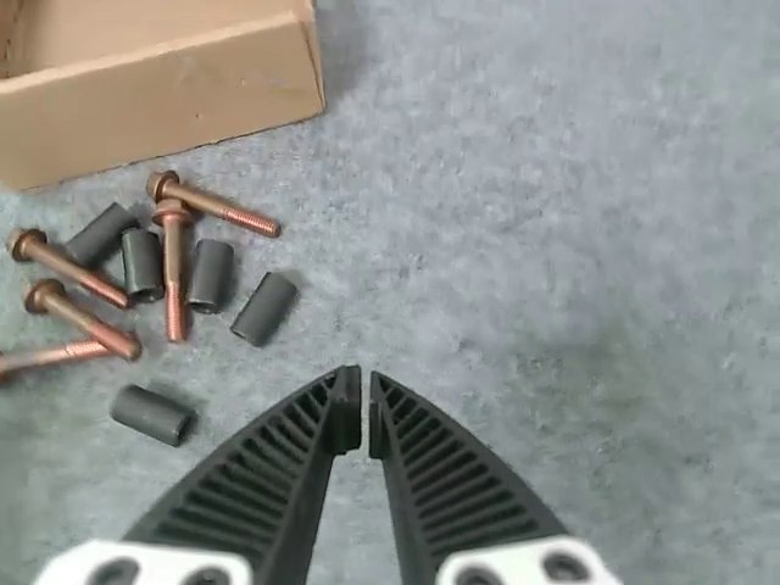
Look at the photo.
- Distance (the lone sleeve located at (155, 414), the box located at (160, 99)) (inches): 6.2
- the lone sleeve size along longest axis (inches): 1.4
